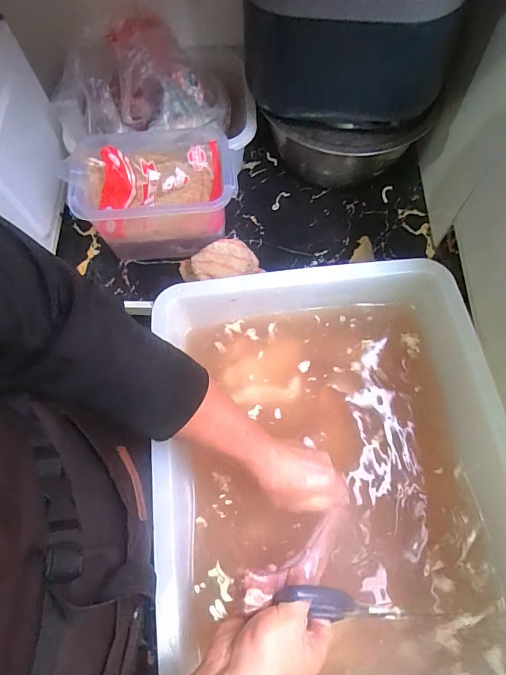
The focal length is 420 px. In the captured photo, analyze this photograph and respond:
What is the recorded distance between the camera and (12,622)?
20.3cm

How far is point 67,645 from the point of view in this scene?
0.26 m

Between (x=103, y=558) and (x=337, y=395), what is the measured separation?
1.133ft

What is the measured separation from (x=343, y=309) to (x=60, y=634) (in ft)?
1.50

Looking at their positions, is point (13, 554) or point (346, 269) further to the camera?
point (346, 269)

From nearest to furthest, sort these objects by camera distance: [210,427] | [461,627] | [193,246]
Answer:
[210,427]
[461,627]
[193,246]

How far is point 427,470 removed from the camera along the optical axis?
508mm

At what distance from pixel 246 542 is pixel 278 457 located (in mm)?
125

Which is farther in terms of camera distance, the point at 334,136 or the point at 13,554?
the point at 334,136

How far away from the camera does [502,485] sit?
0.48 metres

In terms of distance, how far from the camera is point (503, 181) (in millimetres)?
496

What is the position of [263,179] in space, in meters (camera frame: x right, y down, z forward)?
(0.019, -0.278, 0.741)

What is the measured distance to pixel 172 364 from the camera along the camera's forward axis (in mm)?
371

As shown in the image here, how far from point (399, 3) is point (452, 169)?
0.867 ft

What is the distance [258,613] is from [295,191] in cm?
61.2

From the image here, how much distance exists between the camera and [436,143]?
612 mm

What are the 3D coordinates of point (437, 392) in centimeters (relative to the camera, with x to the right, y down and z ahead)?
(23.6, 7.0, 53.8)

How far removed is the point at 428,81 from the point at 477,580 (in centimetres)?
57.3

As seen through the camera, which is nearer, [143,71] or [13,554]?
[13,554]

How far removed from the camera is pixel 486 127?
1.655 ft

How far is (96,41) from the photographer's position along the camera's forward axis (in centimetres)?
61.7

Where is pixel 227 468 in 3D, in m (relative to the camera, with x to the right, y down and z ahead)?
(-0.031, 0.160, 0.513)

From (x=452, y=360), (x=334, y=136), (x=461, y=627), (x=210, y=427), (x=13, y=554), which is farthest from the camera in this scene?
(x=334, y=136)
